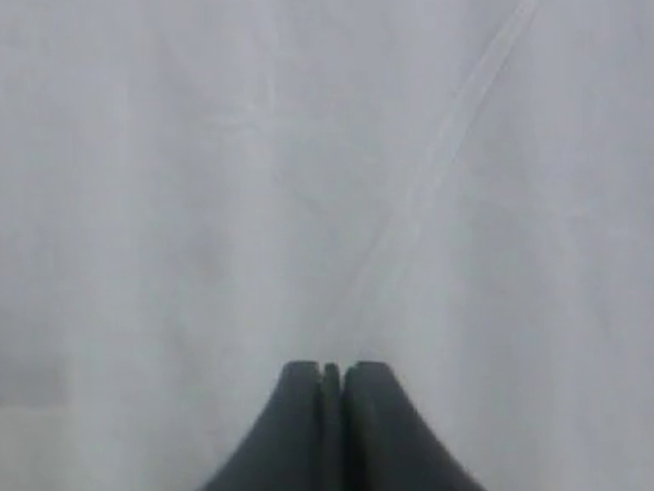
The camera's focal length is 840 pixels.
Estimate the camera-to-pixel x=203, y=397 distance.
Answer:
approx. 632 millimeters
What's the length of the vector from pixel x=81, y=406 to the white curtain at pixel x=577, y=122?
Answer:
approx. 439 millimeters
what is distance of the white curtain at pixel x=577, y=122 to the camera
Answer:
approx. 675 millimeters
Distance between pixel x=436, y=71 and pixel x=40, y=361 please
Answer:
approx. 365 millimeters
